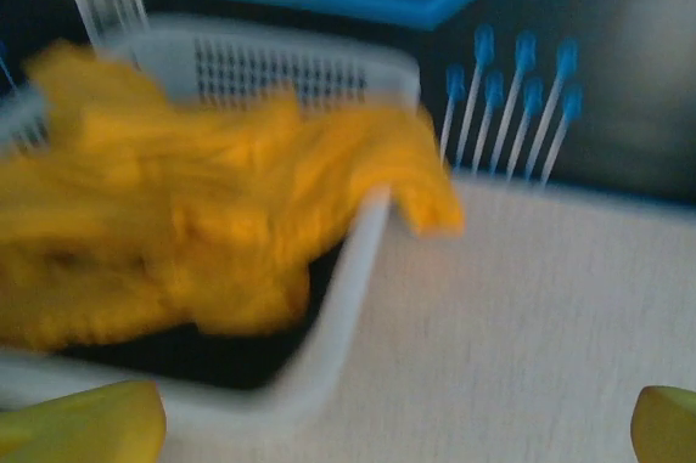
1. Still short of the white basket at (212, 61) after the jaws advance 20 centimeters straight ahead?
Yes.
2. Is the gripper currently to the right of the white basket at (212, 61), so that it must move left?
Yes.
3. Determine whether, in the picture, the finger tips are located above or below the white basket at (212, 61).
Below.
